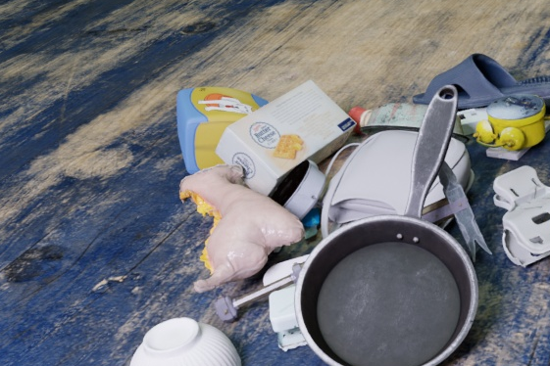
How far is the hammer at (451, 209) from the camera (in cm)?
103.2
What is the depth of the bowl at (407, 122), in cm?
128.8
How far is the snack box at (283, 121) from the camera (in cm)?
132.2
